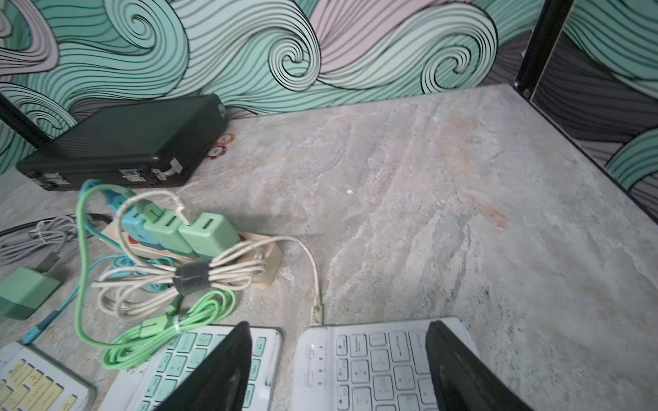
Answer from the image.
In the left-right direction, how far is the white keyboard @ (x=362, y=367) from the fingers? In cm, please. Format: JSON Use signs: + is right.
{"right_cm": 2.2}

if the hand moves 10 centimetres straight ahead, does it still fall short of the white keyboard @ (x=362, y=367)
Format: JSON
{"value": false}

